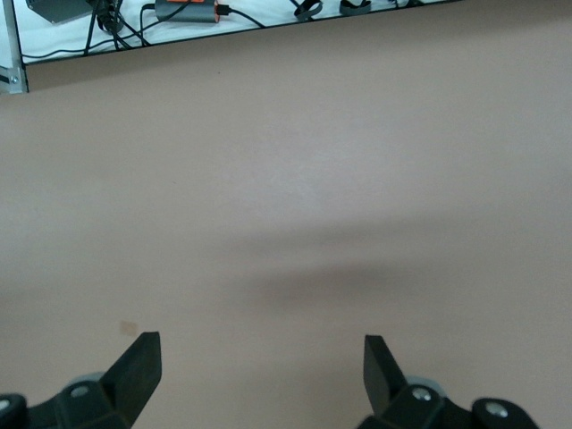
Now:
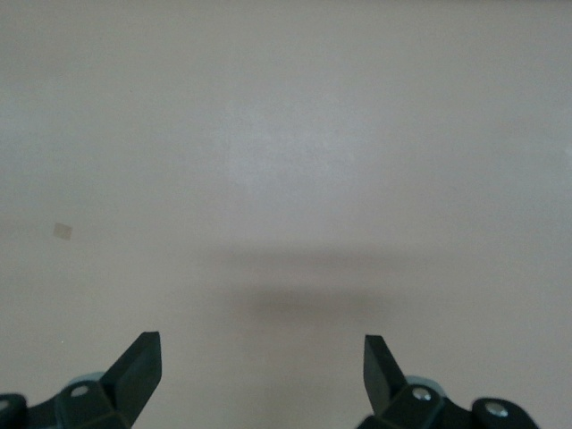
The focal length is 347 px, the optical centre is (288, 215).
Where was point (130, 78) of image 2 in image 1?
[173, 169]
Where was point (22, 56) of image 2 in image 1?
[69, 166]
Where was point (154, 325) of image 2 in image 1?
[233, 411]
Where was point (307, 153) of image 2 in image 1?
[363, 216]
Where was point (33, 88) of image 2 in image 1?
[83, 194]
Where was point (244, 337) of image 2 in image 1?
[326, 412]
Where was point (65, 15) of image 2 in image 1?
[104, 120]
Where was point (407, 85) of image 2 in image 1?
[457, 130]
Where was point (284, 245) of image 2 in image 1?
[353, 313]
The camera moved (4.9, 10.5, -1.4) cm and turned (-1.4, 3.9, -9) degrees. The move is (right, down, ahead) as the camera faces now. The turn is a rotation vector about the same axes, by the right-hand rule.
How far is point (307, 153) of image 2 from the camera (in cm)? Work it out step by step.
Same point in image 1: (363, 216)
Lens distortion: small
With the camera's turn undone = (363, 216) rotated by (1.4, -3.9, 9) degrees = (338, 217)
Parallax in y = 217 - 153 = 64 px
Pixels from centre = 217 - 215 = 2 px
Depth = (focal length * move down - pixels from centre * move ahead) / parallax = (347 * 10.5 - 2 * (-1.4)) / 64 = (3643.5 - (-2.8)) / 64 = 3646.3 / 64 = 57.0 cm
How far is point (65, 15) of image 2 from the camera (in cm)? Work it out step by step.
Same point in image 1: (104, 120)
Lens distortion: small
With the camera's turn undone = (104, 120) rotated by (1.4, -3.9, 9) degrees = (90, 76)
Parallax in y = 76 - 15 = 61 px
Pixels from centre = 76 - 215 = -139 px
Depth = (focal length * move down - pixels from centre * move ahead) / parallax = (347 * 10.5 - (-139) * (-1.4)) / 61 = (3643.5 - 194.6) / 61 = 3448.9 / 61 = 56.5 cm
